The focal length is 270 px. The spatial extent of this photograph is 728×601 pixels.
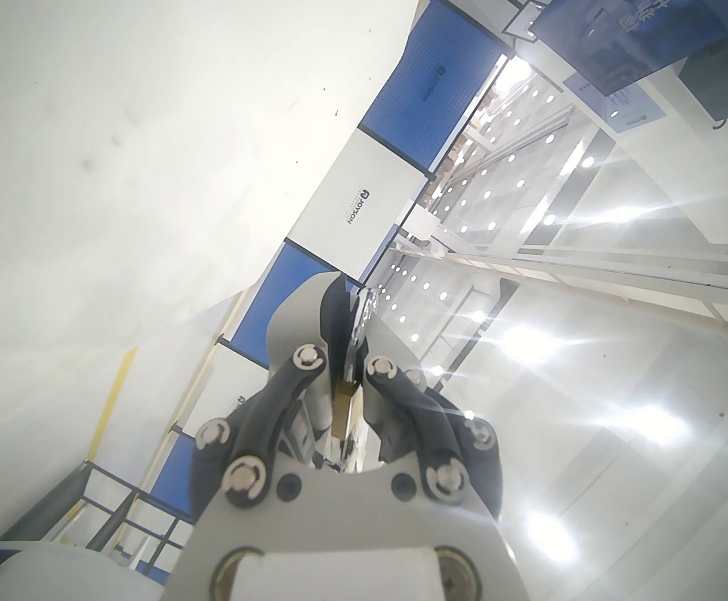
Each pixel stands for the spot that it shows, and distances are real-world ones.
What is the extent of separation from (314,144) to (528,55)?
3626 mm

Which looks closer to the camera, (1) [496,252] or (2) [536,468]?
(2) [536,468]

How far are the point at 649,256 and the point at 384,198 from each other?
11.981ft

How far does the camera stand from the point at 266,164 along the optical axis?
0.976ft

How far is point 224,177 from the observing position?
0.236 metres

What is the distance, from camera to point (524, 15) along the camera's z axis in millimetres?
1859

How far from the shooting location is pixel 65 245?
0.130m

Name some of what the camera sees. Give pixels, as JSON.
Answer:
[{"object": "key", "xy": [362, 317]}]

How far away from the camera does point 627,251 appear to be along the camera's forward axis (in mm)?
3618

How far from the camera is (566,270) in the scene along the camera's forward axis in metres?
4.507

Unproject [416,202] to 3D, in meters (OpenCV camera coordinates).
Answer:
(0.700, -1.085, 3.016)

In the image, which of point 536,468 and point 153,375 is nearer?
point 153,375

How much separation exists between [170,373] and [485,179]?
8.033m

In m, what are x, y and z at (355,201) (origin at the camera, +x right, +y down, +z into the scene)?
(0.021, -1.081, 2.959)

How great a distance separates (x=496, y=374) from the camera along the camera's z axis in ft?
17.812

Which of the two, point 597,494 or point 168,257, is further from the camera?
point 597,494

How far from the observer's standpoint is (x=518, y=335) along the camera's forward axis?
527.8cm

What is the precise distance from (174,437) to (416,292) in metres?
6.749
